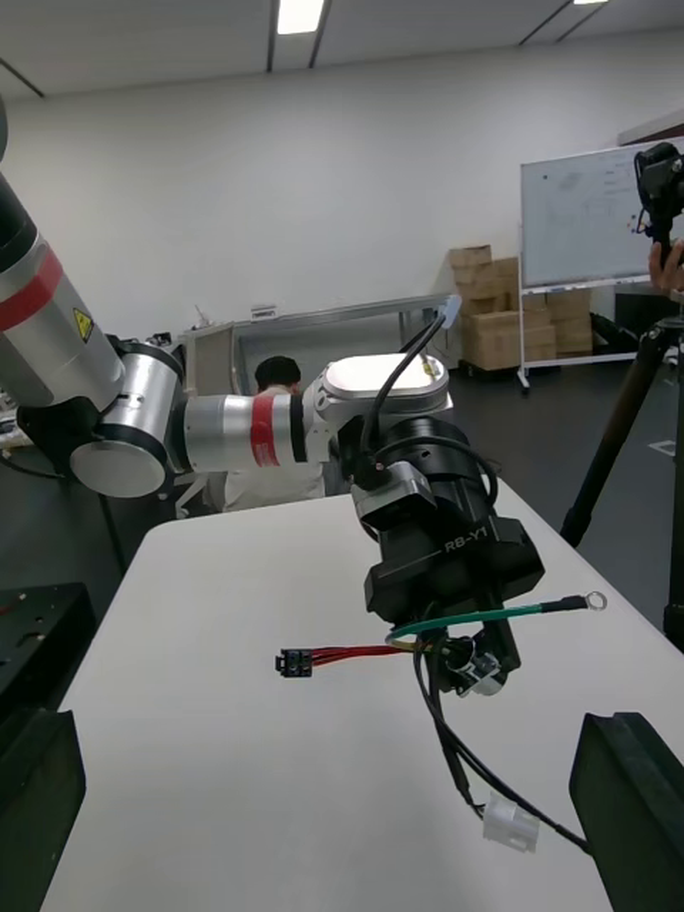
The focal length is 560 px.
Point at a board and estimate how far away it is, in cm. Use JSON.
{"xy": [577, 220], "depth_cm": 421.5}
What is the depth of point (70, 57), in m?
3.64
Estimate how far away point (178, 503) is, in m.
2.97
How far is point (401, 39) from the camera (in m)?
4.04
